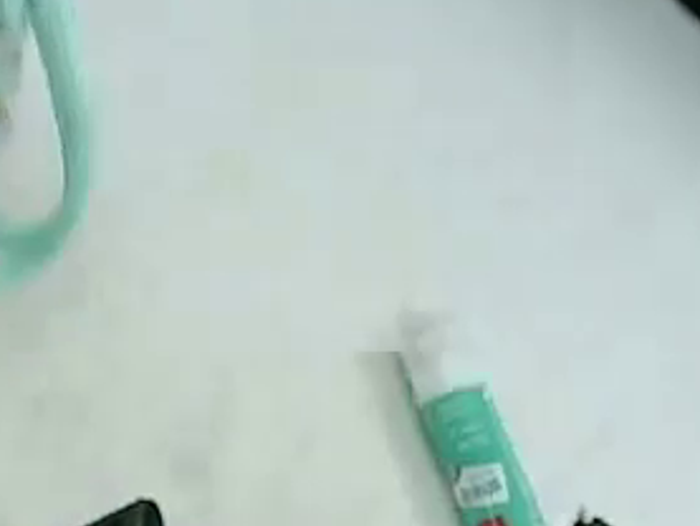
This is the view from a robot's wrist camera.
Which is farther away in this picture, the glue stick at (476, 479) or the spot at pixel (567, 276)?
the spot at pixel (567, 276)
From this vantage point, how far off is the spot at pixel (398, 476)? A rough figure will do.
13 in
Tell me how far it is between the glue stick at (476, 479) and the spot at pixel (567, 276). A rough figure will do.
3 in
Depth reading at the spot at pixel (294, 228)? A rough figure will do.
13 in
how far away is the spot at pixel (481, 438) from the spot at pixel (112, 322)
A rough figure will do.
4 in
